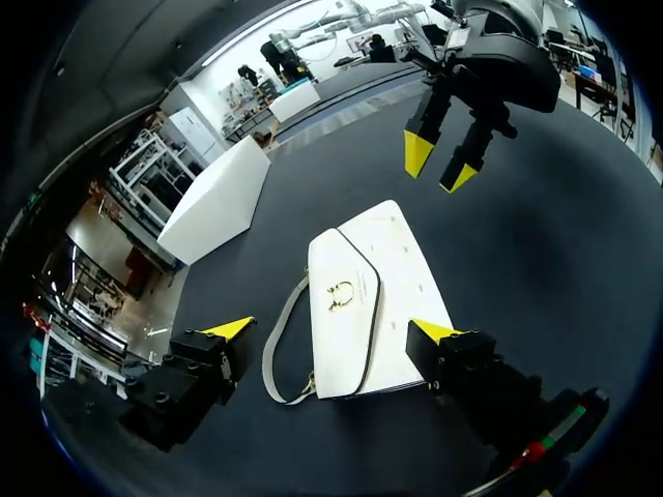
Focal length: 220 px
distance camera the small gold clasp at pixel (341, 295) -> 8.7 inches
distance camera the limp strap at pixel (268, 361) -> 10.7 inches
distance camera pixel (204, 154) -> 148.2 inches
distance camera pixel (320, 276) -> 9.9 inches
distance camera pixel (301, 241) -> 15.6 inches
